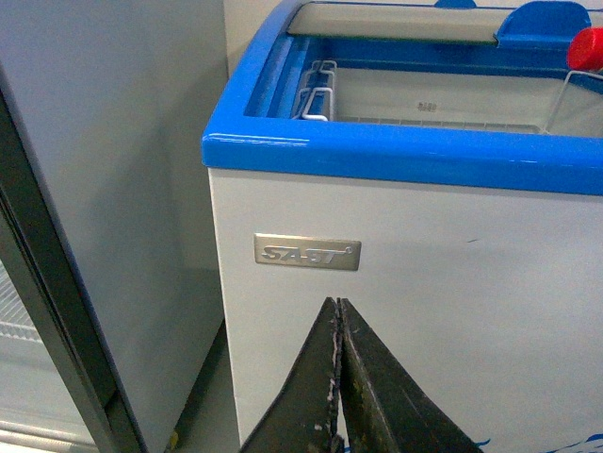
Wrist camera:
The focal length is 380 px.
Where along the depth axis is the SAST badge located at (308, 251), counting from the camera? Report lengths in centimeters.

26.3 centimeters

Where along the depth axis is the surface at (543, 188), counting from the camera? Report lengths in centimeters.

21.9 centimeters

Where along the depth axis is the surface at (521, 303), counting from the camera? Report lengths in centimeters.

26.9 centimeters

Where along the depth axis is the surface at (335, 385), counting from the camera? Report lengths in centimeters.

6.9 centimeters

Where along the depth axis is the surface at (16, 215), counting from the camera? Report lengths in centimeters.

34.6 centimeters

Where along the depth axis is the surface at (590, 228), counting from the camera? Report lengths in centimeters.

23.2 centimeters

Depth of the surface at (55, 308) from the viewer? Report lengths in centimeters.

41.9 centimeters

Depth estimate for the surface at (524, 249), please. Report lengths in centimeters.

24.5 centimeters

